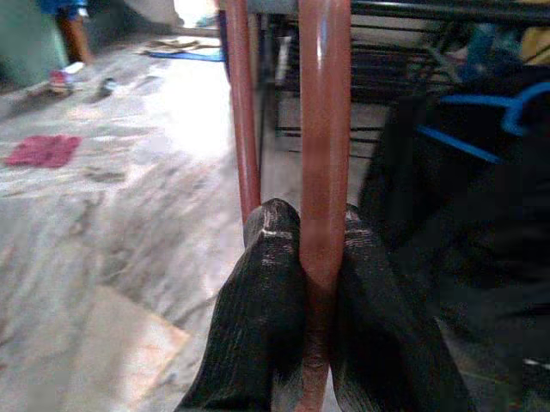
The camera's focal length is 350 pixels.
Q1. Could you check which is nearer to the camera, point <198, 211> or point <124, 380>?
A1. Point <124, 380> is nearer the lens.

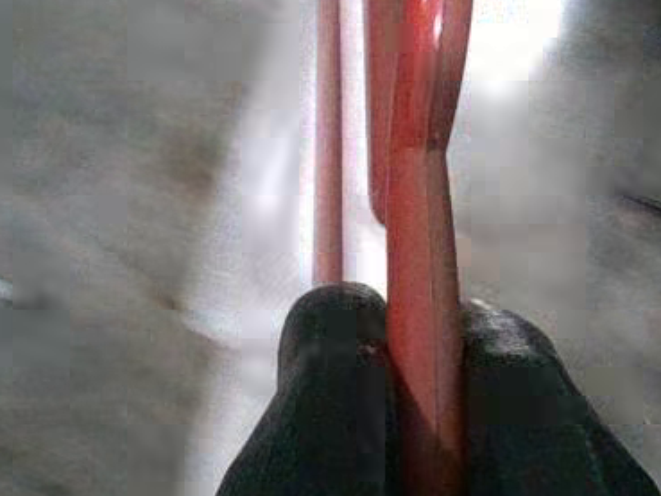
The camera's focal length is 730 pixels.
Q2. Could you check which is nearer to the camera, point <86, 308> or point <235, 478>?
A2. Point <235, 478> is nearer the lens.

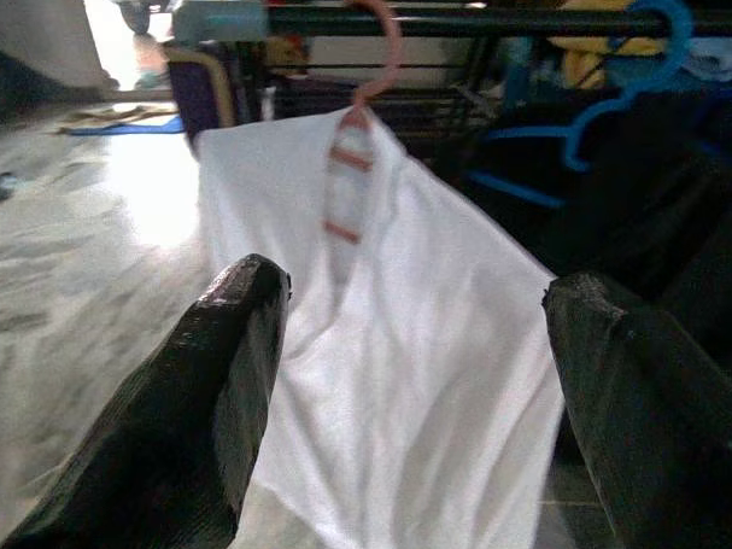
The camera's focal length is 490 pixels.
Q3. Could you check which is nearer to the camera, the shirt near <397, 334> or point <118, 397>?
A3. Point <118, 397> is nearer the lens.

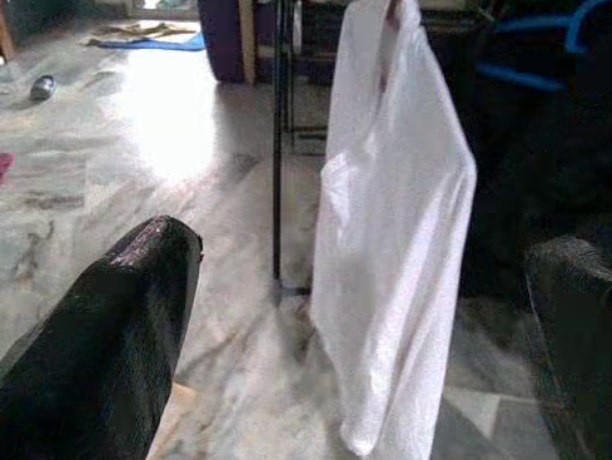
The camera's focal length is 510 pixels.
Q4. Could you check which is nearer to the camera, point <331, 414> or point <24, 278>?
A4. Point <331, 414> is nearer the lens.

